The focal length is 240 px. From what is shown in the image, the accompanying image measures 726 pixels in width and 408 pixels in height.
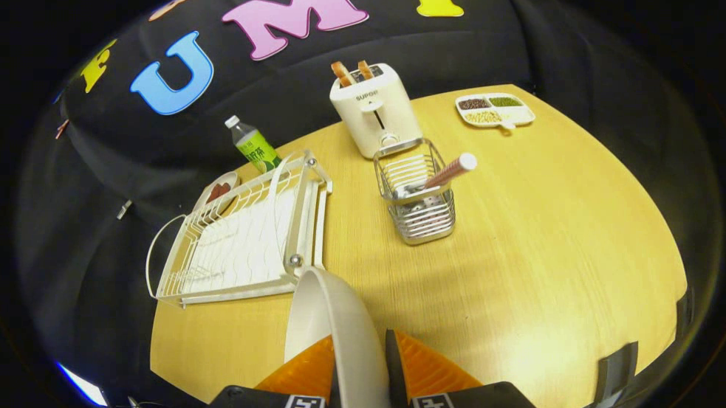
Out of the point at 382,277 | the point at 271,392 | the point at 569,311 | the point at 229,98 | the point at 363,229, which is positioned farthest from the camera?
the point at 229,98

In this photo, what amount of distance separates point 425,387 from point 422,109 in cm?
57.9

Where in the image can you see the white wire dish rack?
(246, 235)

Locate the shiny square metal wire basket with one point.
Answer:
(417, 199)

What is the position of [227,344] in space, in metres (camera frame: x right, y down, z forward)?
(-0.226, 0.248, 0.282)

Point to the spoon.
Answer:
[447,173]

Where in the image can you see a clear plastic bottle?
(252, 145)

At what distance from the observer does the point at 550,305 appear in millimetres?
162

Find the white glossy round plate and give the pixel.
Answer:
[342, 331]

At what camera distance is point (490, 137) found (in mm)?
362

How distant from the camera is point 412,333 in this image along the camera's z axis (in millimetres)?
205

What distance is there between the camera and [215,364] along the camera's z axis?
0.26 meters

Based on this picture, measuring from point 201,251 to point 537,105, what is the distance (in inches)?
33.45

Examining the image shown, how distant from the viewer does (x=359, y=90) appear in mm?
337

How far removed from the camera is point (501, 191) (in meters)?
0.28

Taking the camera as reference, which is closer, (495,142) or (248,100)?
(495,142)

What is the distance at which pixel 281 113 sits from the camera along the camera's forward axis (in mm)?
669

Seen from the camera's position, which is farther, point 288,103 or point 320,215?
point 288,103

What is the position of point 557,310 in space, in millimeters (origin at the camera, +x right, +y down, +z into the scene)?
(190, 109, 155)

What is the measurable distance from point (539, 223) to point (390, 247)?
7.45 inches

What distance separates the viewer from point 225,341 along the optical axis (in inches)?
11.34

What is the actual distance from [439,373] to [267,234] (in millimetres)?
390
